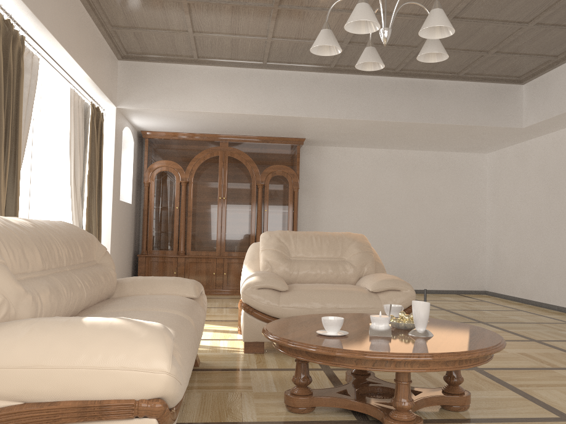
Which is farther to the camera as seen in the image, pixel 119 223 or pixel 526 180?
pixel 526 180

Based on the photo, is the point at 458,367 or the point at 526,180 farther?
the point at 526,180

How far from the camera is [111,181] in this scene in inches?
250

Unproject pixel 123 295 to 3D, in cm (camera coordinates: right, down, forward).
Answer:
(-95, 50, 330)

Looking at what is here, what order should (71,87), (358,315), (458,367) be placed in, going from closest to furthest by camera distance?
(458,367) < (358,315) < (71,87)

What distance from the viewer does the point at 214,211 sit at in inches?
310

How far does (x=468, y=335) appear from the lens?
8.39 ft

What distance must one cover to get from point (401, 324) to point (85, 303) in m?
1.52

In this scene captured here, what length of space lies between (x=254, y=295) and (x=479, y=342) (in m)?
1.85

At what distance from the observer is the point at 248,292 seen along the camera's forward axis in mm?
3903

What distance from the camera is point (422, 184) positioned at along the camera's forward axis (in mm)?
8758

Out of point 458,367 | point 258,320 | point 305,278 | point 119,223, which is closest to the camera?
point 458,367

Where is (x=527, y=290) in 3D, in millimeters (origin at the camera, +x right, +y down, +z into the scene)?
(3415, 1101, 7550)

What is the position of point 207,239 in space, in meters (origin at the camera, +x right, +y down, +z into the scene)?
(-1.08, 0.40, 7.84)

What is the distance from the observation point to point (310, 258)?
458 cm

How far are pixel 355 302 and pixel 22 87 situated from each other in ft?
9.07

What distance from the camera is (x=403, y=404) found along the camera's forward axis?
2258mm

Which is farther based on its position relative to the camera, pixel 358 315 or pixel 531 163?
pixel 531 163

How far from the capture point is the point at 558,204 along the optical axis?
689cm

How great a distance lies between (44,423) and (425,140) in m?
7.12

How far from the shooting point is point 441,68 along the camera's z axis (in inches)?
255

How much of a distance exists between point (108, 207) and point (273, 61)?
8.41ft

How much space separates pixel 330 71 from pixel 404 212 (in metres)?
3.05
